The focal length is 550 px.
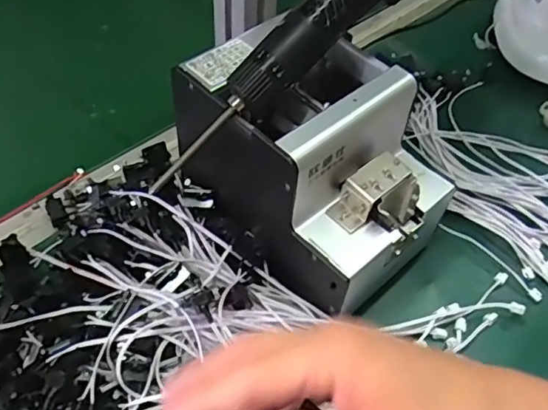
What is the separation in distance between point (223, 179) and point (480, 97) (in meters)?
0.370

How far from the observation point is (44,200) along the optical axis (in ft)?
1.502

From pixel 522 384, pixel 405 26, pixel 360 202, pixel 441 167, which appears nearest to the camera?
pixel 522 384

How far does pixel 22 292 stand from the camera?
1.387 ft

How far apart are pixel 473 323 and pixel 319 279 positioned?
0.134 meters

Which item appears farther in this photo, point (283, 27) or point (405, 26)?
point (405, 26)

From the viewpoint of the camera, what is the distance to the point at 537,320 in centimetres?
43.3

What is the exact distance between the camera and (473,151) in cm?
53.4

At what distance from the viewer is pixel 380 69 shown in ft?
1.308

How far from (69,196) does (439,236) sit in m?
0.320

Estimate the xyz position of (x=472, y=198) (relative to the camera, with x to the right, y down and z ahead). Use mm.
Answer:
(179, -6, 496)

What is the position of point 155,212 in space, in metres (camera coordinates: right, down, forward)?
(-0.090, 0.006, 0.419)

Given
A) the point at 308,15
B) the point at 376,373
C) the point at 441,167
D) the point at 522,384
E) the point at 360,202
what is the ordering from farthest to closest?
the point at 441,167, the point at 360,202, the point at 308,15, the point at 522,384, the point at 376,373

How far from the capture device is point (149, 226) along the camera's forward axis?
0.417m

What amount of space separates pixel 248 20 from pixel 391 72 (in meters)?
0.147

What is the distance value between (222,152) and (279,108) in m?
0.053

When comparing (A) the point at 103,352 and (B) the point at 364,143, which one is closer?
(A) the point at 103,352

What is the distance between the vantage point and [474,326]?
1.391ft

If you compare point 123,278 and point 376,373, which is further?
point 123,278

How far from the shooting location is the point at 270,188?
0.373 metres

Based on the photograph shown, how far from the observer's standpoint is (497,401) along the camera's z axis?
0.708 ft

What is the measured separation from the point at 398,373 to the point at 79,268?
261 mm

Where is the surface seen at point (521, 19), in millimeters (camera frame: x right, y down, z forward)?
(276, -207, 610)
